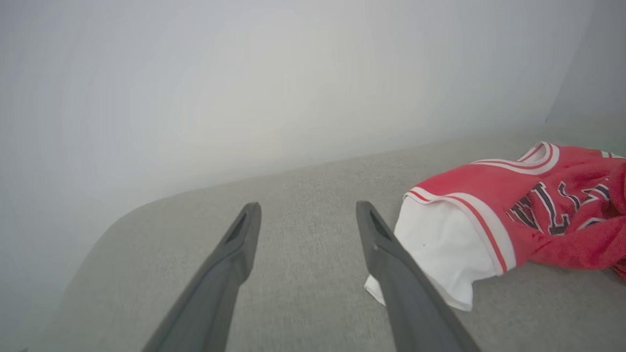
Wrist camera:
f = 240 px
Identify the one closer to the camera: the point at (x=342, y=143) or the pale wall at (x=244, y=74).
The pale wall at (x=244, y=74).
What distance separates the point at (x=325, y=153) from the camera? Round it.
56 cm.
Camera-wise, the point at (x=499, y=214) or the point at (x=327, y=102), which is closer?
The point at (x=499, y=214).
